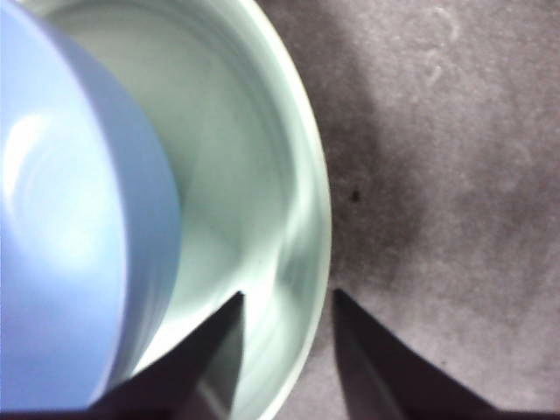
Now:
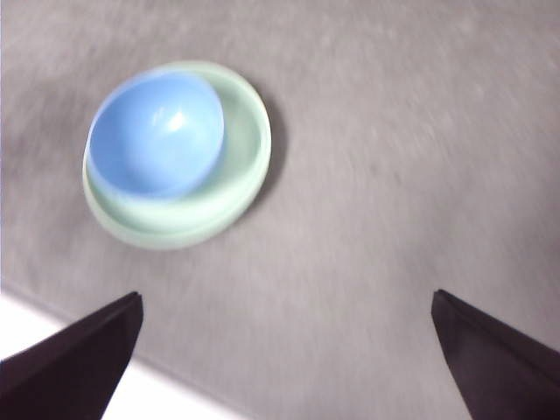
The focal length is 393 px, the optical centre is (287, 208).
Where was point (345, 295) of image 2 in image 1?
out of view
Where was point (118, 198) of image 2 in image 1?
out of view
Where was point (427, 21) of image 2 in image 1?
out of view
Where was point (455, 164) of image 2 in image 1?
[537, 148]
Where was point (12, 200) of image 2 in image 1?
out of view
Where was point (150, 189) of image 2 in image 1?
out of view
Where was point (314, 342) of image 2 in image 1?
out of view
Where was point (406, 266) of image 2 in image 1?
out of view
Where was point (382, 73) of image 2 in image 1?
out of view
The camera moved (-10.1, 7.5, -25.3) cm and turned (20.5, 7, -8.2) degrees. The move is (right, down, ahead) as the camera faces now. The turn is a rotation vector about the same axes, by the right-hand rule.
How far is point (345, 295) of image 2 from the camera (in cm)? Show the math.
Match in image 1: out of view, so can't triangulate
Estimated depth ≈ 35.3 cm
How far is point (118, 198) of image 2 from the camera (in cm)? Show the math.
Match in image 1: out of view, so can't triangulate
Estimated depth ≈ 42.4 cm
